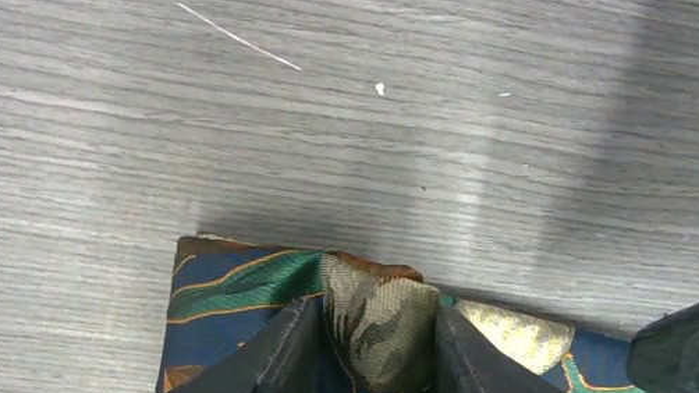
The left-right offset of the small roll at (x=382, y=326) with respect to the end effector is 0.3 cm to the right.
